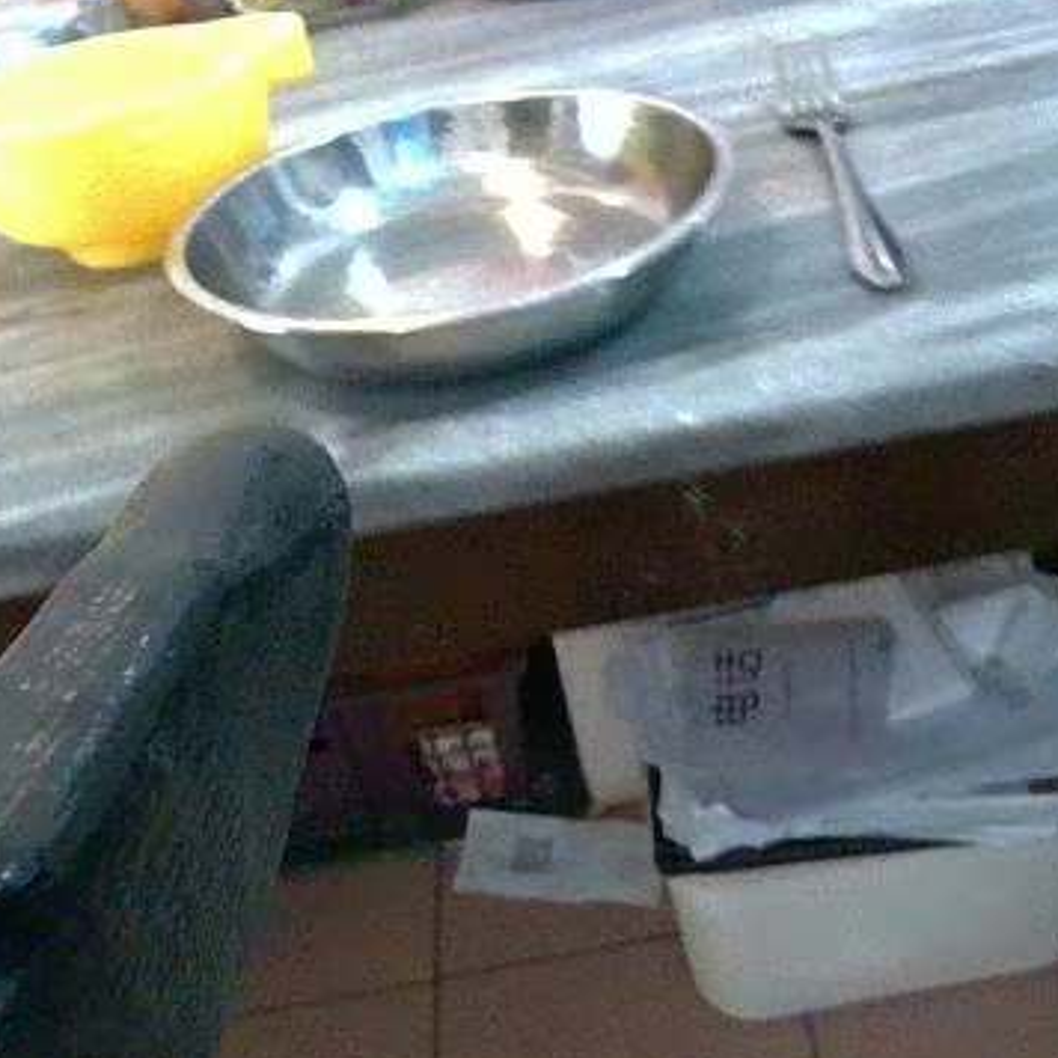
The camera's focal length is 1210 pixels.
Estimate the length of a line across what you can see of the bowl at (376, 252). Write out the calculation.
Actual span: about 14.5 cm
Endpoints: (175, 286), (724, 195)
Span in pixels = sqrt((724 - 175)^2 + (286 - 195)^2) = 556 px
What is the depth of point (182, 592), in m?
0.070
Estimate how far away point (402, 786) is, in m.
1.010
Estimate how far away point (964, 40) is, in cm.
48.6
